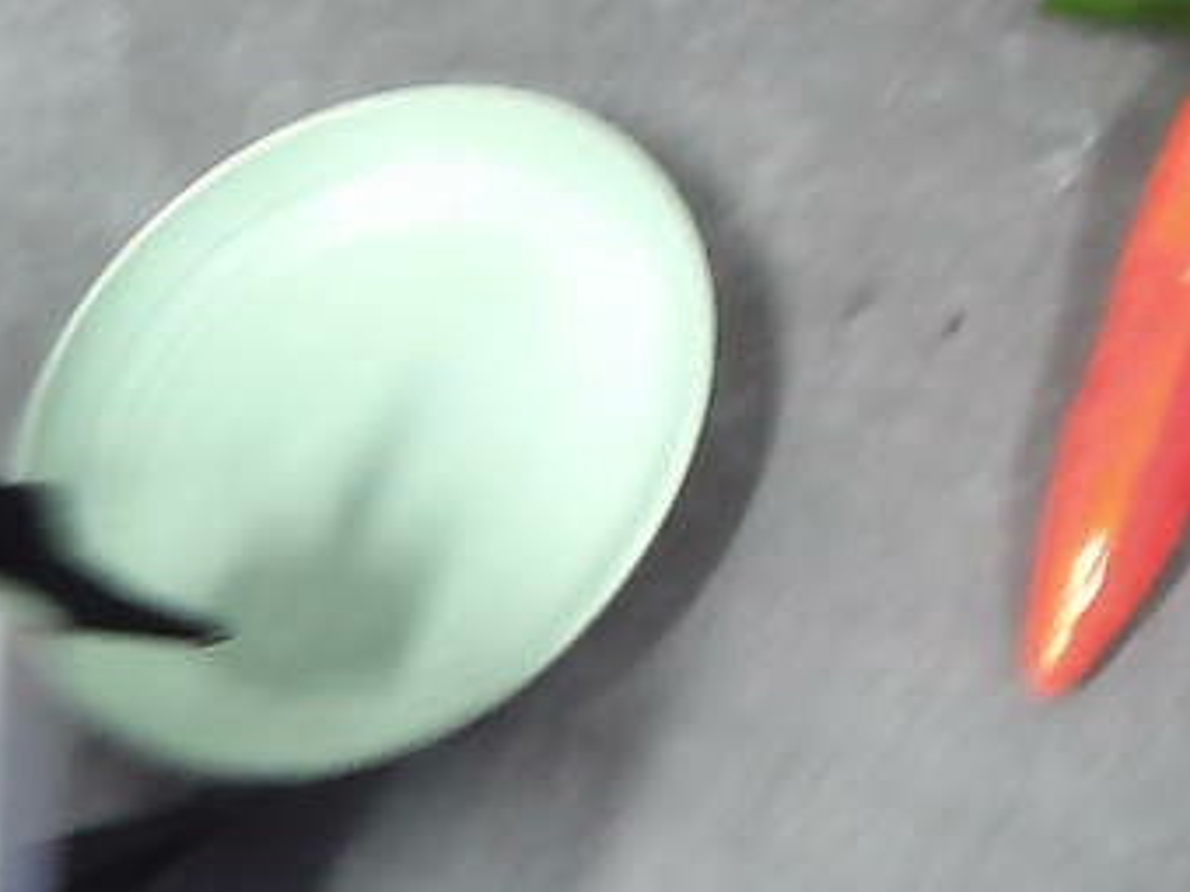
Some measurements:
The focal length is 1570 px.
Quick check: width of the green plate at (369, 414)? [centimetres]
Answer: approx. 21 centimeters
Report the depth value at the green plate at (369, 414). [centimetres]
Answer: approx. 43 centimeters
